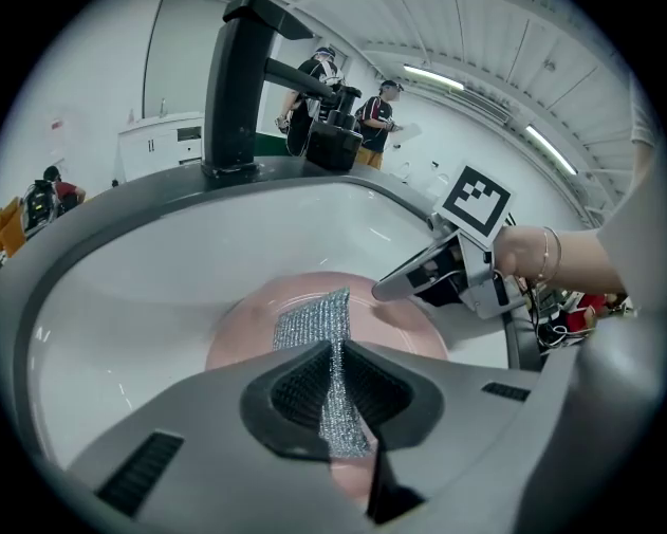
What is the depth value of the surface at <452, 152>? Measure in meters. 2.793 m
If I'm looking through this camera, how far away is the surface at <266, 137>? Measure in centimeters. 150.8 cm
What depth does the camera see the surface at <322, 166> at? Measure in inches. 9.4 in
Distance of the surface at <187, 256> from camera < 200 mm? yes
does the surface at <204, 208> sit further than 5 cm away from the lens yes
